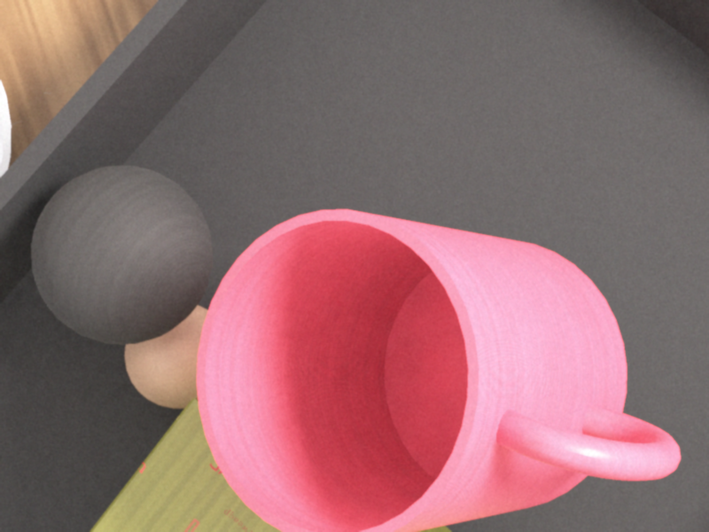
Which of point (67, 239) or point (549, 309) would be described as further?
point (67, 239)

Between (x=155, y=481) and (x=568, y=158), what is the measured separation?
0.701ft

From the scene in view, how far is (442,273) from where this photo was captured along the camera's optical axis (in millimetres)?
354

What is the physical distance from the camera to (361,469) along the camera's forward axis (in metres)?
0.438

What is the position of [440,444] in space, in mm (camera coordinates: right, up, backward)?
(29, -61, -466)

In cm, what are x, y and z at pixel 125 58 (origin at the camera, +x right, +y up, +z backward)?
(-8.0, 7.3, -47.6)

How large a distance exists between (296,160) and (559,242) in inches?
4.31

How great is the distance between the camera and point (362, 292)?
1.475ft

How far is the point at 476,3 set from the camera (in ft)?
1.820

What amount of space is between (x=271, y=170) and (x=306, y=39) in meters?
0.056

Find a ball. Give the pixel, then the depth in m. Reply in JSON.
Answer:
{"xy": [121, 254], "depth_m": 0.447}

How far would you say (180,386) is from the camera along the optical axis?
0.493 metres

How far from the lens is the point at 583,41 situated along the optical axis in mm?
552

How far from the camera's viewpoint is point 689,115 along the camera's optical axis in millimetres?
546

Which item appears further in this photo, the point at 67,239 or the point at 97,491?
the point at 97,491

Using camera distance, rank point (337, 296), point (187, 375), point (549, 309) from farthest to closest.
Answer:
point (187, 375) > point (337, 296) > point (549, 309)

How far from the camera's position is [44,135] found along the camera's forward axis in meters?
0.471

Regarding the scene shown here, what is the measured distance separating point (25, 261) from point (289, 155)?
4.37 inches
